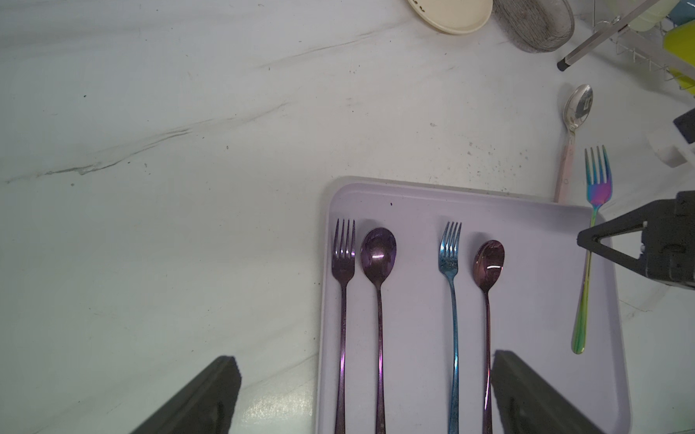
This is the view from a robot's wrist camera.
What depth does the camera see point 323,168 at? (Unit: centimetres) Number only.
28.6
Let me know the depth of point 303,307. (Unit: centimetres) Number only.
25.6
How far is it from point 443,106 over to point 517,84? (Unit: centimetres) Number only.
13.9
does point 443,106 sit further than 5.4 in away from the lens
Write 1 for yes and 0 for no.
1
